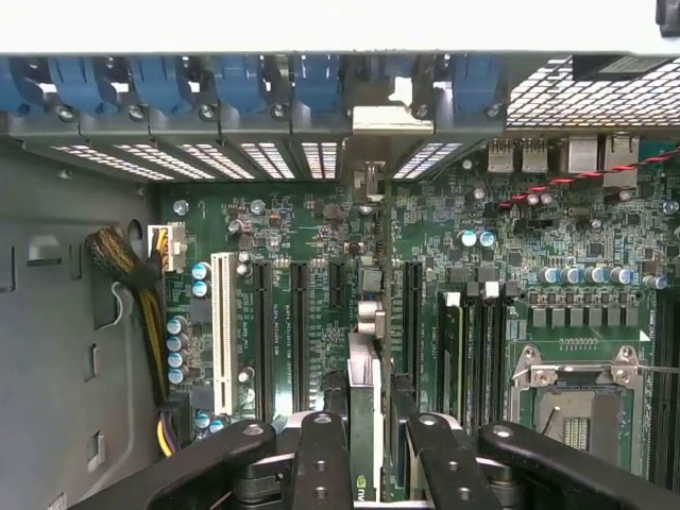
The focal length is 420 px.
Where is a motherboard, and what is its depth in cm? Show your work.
Position in the image: (523, 310)
Edge pixels: (166, 296), (655, 320)
Size in pixels = sqrt((655 - 166)^2 + (320 - 296)^2) = 490 px
Physical size: about 27.4 cm
Depth = focal length * physical size / size in pixels = 420 * 27.4 / 490 = 23.5 cm
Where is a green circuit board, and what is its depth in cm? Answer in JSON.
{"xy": [310, 225], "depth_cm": 22.8}
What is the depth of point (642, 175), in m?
0.229
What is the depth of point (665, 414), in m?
0.235
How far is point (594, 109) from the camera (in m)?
0.161
